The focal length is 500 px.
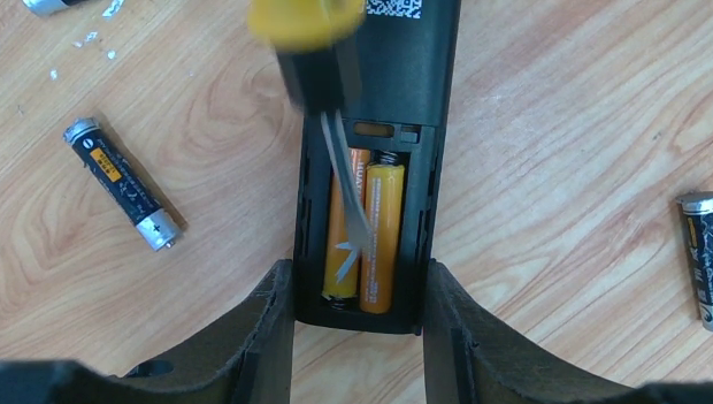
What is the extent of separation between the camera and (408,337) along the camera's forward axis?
0.507 ft

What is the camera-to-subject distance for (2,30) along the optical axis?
0.146 metres

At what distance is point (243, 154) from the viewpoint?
0.149 meters

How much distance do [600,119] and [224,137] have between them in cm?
11.1

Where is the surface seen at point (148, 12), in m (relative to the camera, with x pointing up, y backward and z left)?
(0.054, -0.144, 0.060)

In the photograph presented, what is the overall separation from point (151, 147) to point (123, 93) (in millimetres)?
17

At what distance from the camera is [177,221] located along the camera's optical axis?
0.497 feet

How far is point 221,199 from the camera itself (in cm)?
15.1

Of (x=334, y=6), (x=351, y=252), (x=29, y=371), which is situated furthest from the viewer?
(x=351, y=252)

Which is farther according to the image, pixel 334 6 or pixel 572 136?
pixel 572 136

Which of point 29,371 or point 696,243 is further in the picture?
point 696,243

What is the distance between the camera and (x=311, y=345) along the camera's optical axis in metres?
0.156

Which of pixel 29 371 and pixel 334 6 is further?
pixel 334 6

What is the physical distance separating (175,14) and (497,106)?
97 millimetres

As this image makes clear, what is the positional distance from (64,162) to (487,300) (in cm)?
13.5

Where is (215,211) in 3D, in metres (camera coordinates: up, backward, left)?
(-0.003, -0.151, 0.042)

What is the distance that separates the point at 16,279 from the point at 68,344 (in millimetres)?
26

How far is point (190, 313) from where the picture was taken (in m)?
0.155

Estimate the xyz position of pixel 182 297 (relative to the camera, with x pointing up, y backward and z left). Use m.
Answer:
(-0.030, -0.154, 0.054)

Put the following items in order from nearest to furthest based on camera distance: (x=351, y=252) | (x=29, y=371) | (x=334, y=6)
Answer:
(x=29, y=371) → (x=334, y=6) → (x=351, y=252)

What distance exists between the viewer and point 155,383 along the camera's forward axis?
6.3 centimetres

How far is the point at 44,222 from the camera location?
152 millimetres

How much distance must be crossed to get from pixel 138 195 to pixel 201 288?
3.4 cm
